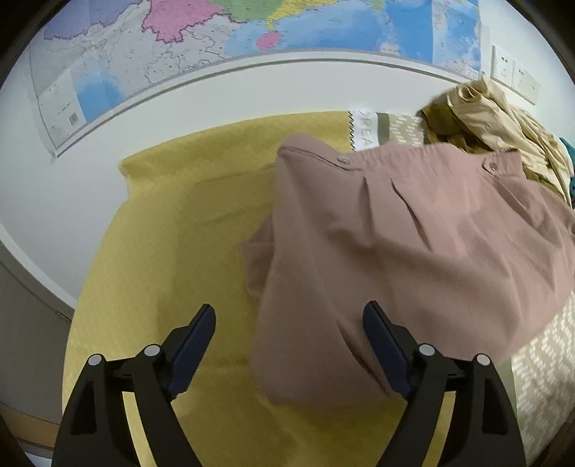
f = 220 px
[request] I need to know which of the spot at pixel (339, 426) and the yellow cloth at pixel (186, 233) is farther from the camera.
1: the spot at pixel (339, 426)
2: the yellow cloth at pixel (186, 233)
[reply] 2
[request] Is the spot at pixel (323, 415) farther from the camera than the spot at pixel (348, 105), or is it the other way around?
1: the spot at pixel (348, 105)
2: the spot at pixel (323, 415)
[reply] 1
[request] Need depth of the spot at pixel (141, 241) from the camera.
1: 247 millimeters
2: 139 millimeters
3: 44 millimeters
4: 78 millimeters
[reply] 1
[request] How far from the camera would you say the spot at pixel (379, 329) is?
1: 91 millimeters
2: 164 millimeters
[reply] 1
[request] What depth would a depth sensor at the camera report for the spot at pixel (110, 287)?
1: 207 millimeters
2: 141 millimeters
[reply] 1
[request] What's the range from the camera to the spot at pixel (197, 168)?
1: 317 millimeters
2: 160 millimeters
[reply] 1
[request] Distance, the spot at pixel (323, 415) to the yellow cloth at pixel (186, 233)?
1: 136 millimeters
2: 236 millimeters
3: 715 millimeters
4: 411 millimeters
[reply] 2
